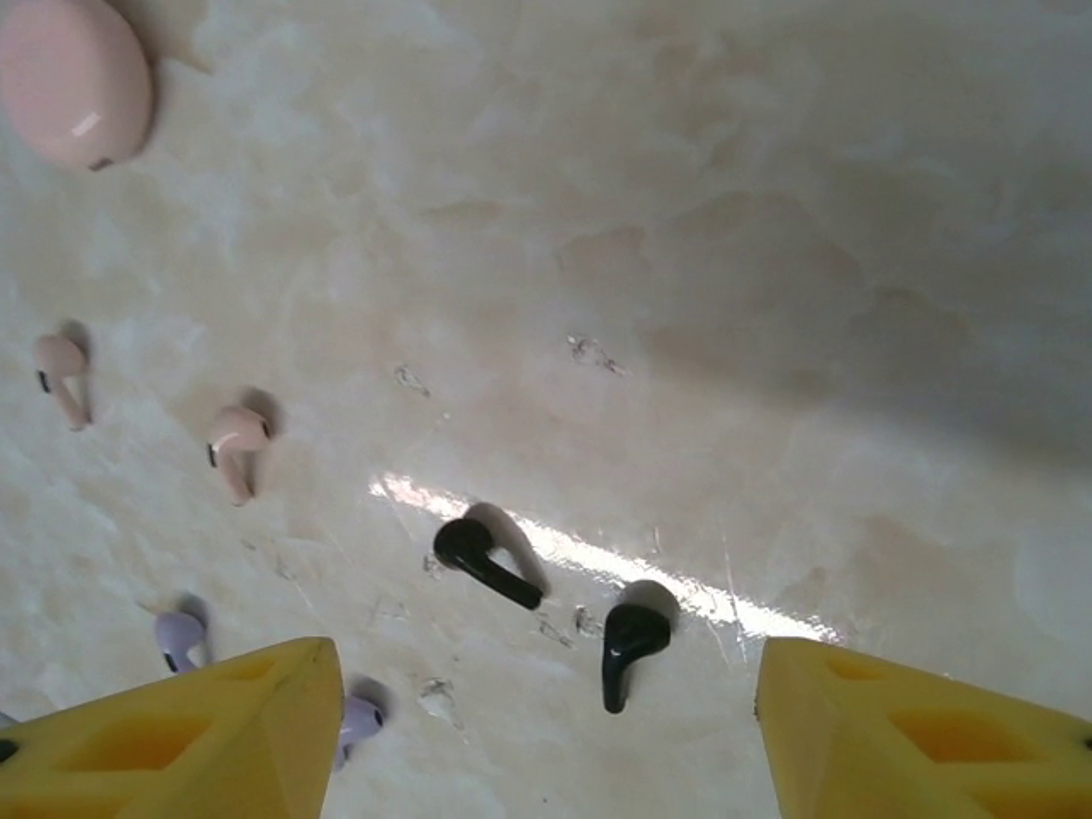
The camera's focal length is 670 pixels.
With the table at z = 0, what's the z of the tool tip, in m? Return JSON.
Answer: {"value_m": 0.077}
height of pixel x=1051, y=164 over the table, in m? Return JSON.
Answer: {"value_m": 0.000}
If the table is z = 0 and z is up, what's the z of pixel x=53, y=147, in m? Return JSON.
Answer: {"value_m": 0.017}
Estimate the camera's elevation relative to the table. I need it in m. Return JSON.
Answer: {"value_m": 0.157}
